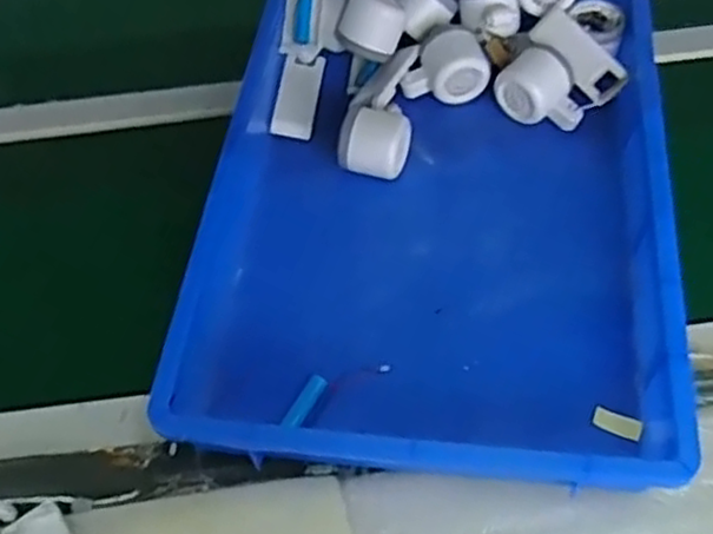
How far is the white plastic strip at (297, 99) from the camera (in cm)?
80.0
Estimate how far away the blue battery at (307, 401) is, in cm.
61.4
